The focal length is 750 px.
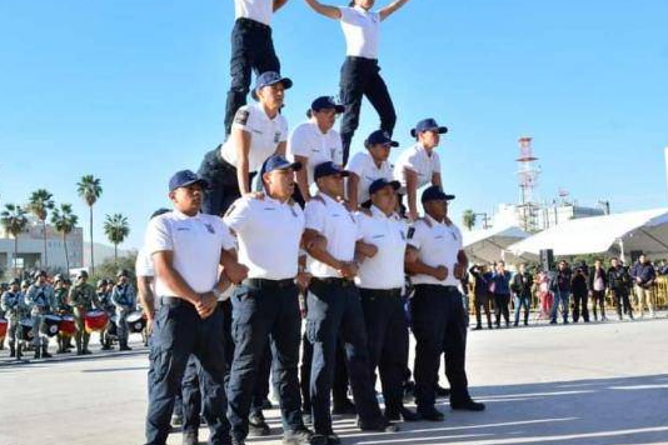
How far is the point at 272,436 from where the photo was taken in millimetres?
6548

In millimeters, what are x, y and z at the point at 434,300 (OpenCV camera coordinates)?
(942, 731, 7029)

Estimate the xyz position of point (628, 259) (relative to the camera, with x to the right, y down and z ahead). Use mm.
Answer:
(10609, 1327, 27063)

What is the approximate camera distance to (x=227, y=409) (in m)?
5.59

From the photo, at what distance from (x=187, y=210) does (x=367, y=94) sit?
3.99 m

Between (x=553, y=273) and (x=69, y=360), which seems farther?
(x=553, y=273)

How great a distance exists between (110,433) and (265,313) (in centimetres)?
213

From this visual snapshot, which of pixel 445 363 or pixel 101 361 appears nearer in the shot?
pixel 445 363

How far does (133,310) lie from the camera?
19.5 metres

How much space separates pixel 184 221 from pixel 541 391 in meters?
4.59

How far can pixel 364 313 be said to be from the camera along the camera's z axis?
668 centimetres

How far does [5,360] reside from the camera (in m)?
17.4

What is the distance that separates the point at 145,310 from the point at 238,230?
4.05 feet

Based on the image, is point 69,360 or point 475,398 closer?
point 475,398

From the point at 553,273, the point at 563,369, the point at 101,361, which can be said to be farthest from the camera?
the point at 553,273

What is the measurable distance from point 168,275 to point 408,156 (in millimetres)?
3789

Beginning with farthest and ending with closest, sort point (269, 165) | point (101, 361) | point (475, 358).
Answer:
point (101, 361)
point (475, 358)
point (269, 165)

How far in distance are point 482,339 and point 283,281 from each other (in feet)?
41.0

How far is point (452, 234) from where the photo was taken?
725 cm

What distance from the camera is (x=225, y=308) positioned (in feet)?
23.4

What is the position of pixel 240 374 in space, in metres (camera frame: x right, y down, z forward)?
(-0.70, 1.14, 5.62)

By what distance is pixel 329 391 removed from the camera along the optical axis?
20.0 feet

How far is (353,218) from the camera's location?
6427 millimetres
